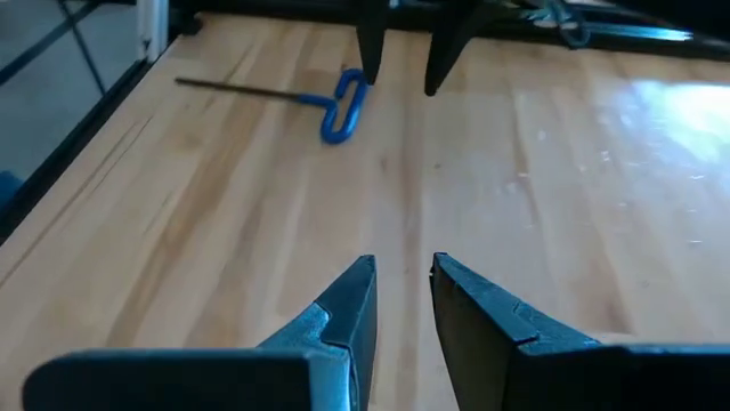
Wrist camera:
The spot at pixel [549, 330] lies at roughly 63 millimetres from the camera.
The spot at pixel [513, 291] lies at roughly 237 millimetres from the camera.
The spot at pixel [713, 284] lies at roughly 247 millimetres from the camera.
